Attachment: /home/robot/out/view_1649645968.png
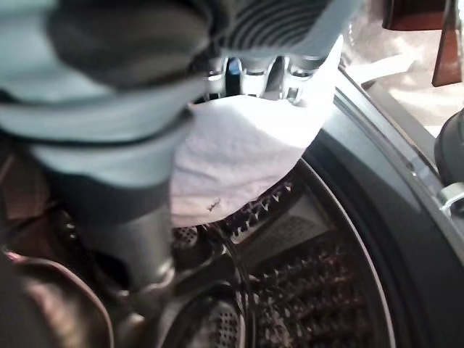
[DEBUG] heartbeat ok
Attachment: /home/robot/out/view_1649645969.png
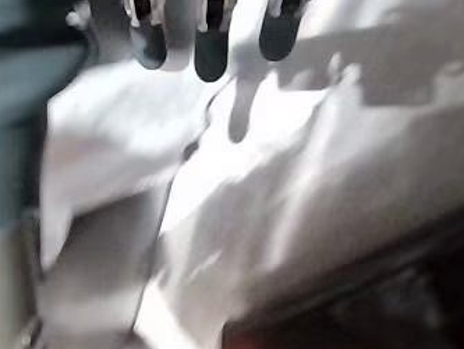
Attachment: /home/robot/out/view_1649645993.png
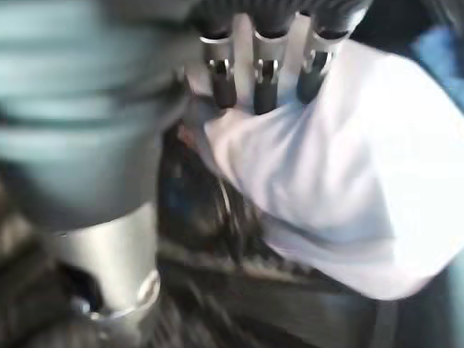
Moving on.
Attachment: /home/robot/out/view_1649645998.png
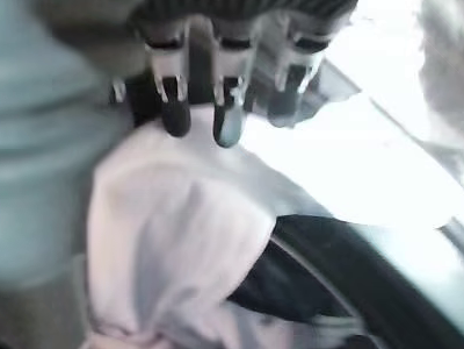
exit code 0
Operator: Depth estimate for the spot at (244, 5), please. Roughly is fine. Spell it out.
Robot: eight centimetres
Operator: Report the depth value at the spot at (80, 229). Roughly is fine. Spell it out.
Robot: eight centimetres
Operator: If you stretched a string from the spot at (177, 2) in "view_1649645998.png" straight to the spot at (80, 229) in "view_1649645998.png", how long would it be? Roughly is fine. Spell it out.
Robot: five centimetres
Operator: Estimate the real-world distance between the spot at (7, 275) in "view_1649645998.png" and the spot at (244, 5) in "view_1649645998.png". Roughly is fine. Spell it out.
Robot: seven centimetres
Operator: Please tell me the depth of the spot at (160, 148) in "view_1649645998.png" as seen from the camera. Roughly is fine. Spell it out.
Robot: nineteen centimetres
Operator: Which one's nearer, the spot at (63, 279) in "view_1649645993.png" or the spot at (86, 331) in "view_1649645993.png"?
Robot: the spot at (63, 279) in "view_1649645993.png"
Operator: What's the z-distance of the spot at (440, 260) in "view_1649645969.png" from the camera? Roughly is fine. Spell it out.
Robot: forty-one centimetres
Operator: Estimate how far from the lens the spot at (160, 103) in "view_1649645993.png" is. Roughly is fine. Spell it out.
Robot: six centimetres
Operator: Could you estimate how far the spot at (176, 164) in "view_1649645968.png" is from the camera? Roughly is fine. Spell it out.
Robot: thirteen centimetres
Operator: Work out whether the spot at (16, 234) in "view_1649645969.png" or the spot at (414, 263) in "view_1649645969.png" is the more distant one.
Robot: the spot at (414, 263) in "view_1649645969.png"
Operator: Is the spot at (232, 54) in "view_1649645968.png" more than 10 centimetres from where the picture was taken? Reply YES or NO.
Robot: NO
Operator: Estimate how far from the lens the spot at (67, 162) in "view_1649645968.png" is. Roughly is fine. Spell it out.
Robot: seven centimetres
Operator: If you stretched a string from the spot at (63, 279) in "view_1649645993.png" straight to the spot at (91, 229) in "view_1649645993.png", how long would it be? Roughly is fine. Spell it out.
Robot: two centimetres
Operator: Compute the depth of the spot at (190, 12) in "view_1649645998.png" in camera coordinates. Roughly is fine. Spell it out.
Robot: eight centimetres
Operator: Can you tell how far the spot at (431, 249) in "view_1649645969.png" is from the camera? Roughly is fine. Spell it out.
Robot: forty-two centimetres
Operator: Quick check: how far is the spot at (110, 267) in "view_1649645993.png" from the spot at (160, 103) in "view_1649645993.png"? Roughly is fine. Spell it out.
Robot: four centimetres
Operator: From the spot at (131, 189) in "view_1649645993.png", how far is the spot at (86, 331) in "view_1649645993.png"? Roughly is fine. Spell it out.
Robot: twelve centimetres
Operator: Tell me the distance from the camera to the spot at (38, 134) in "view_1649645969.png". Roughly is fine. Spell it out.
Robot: six centimetres
